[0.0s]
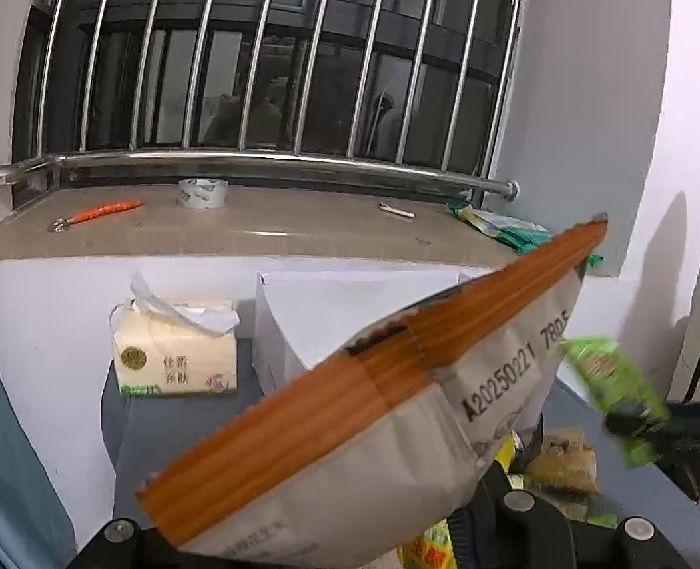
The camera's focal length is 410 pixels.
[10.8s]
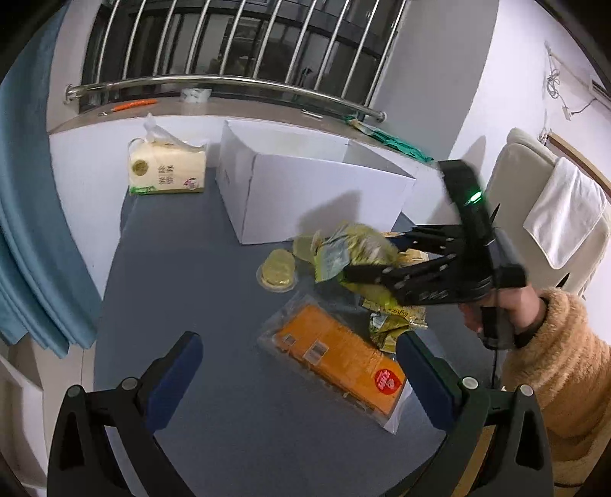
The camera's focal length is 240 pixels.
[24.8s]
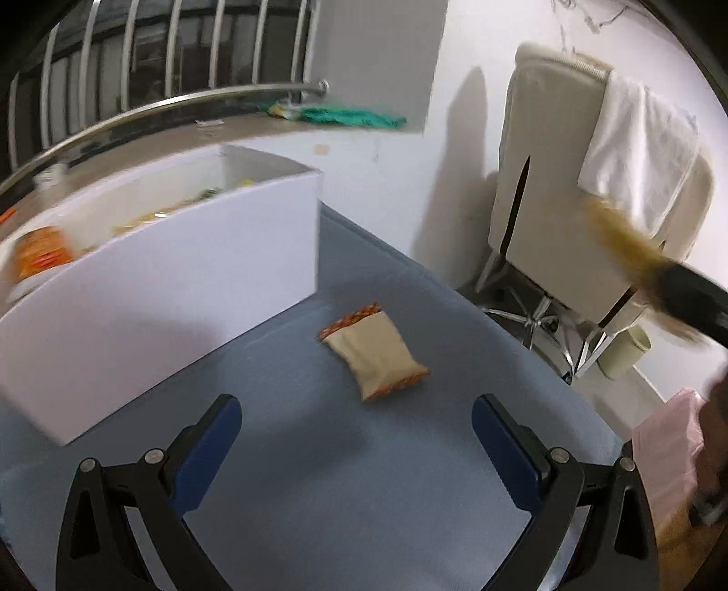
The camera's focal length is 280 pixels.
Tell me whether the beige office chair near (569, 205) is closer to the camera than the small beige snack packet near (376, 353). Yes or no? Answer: no
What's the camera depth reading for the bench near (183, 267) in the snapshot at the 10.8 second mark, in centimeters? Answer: About 23.3 centimeters from the camera.
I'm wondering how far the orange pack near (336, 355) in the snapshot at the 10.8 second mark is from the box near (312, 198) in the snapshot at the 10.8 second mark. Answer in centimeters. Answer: Looks like 18.5 centimeters.
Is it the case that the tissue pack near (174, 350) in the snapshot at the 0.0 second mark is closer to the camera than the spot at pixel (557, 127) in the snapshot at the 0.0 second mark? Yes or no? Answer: yes
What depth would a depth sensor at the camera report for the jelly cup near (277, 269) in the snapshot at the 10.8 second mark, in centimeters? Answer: Around 26.6 centimeters.
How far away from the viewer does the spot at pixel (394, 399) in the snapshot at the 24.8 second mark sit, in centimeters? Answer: Roughly 19.6 centimeters.
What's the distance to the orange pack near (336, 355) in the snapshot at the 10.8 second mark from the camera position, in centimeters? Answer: 19.2 centimeters.
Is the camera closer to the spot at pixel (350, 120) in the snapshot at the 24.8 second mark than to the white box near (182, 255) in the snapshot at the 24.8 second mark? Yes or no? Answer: no
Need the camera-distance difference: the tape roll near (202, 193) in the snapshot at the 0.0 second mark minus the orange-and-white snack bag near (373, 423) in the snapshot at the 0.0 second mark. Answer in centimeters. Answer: About 64.9 centimeters further away.
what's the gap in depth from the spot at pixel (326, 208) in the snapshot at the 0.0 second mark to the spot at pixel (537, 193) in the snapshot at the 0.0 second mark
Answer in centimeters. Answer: Roughly 15.7 centimeters.
